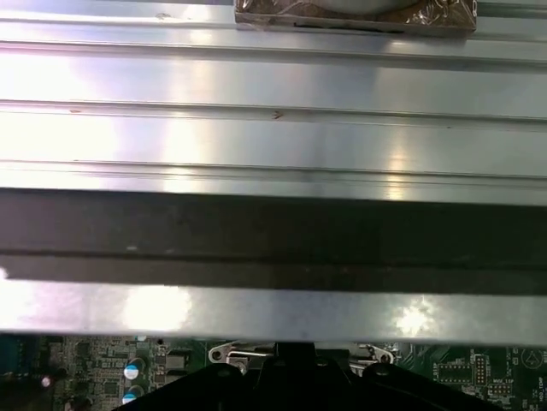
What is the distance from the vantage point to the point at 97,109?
0.734 ft

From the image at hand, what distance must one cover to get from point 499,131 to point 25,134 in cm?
31.7

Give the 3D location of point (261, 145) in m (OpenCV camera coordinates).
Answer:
(-0.007, -0.042, 0.227)

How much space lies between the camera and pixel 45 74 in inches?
8.73

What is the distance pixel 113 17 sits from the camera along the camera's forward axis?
226 millimetres

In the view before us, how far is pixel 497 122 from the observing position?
0.740 feet

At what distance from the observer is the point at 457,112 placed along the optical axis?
0.733ft

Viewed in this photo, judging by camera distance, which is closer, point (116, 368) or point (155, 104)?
point (116, 368)

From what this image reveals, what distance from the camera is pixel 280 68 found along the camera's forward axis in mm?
226

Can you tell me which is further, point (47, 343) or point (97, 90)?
point (97, 90)

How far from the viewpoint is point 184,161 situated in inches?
8.86

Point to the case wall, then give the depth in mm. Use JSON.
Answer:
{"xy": [273, 137], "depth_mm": 228}

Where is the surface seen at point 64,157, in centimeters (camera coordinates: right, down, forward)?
(-13.7, -3.5, 22.3)

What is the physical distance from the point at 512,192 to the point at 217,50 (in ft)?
0.72

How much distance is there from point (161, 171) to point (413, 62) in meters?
0.18

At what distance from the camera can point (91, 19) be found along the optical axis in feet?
0.74

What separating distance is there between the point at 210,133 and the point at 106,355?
147 mm
